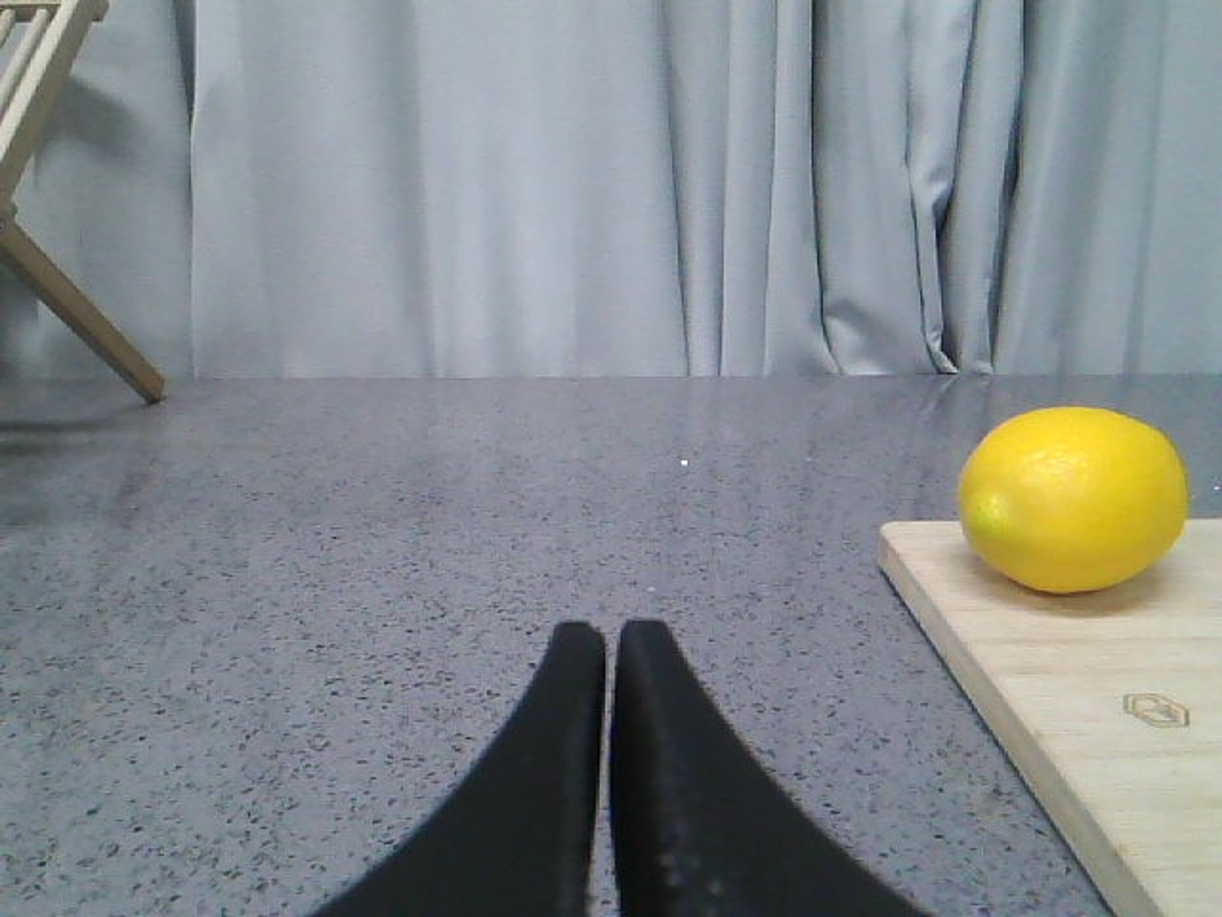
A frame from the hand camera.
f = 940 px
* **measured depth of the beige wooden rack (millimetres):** 569
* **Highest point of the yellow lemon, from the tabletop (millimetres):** 80
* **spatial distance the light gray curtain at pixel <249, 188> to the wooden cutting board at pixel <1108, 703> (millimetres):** 623
